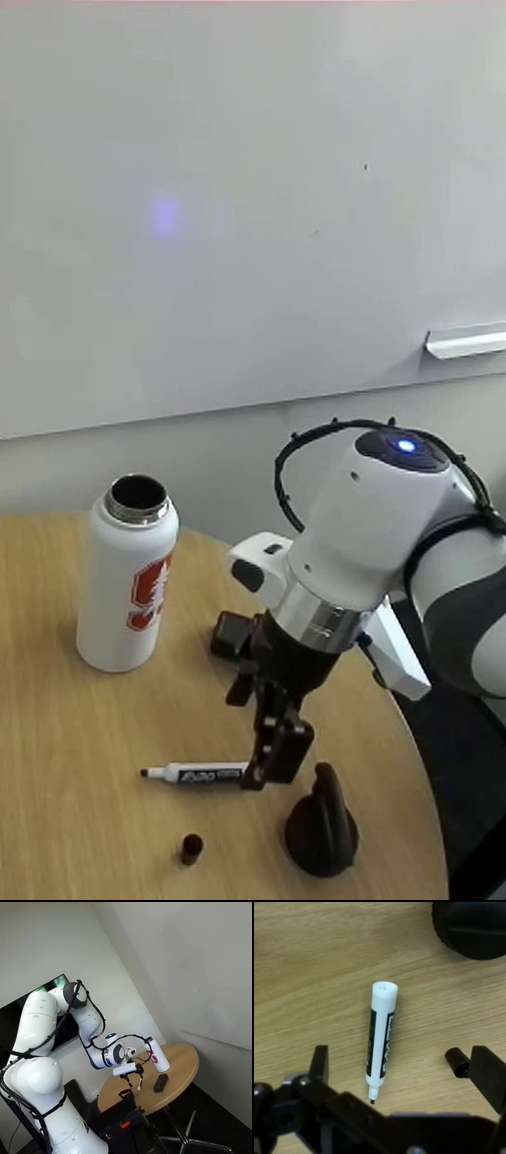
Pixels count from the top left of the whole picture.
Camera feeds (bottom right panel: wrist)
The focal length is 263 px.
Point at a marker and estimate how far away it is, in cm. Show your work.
Pixel: (380, 1033)
Edges: (368, 1041), (389, 1044)
Apparent size = √((389 - 368)² + (1044 - 1041)²) = 21 px
Actual size ≈ 1.6 cm
Depth = focal length · actual size / apparent size = 263 · 1.6 / 21 = 20.0 cm
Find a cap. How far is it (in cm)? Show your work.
Pixel: (455, 1060)
Edges: (451, 1048), (468, 1077)
Apparent size = √((468 - 451)² + (1077 - 1048)²) = 34 px
Actual size ≈ 2.9 cm
Depth = focal length · actual size / apparent size = 263 · 2.9 / 34 = 22.4 cm
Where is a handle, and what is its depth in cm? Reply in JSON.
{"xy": [497, 917], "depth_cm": 12.8}
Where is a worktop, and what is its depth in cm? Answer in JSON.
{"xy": [279, 995], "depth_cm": 19.5}
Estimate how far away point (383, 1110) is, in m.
0.27
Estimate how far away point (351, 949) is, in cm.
18.5
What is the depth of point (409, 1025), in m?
0.22
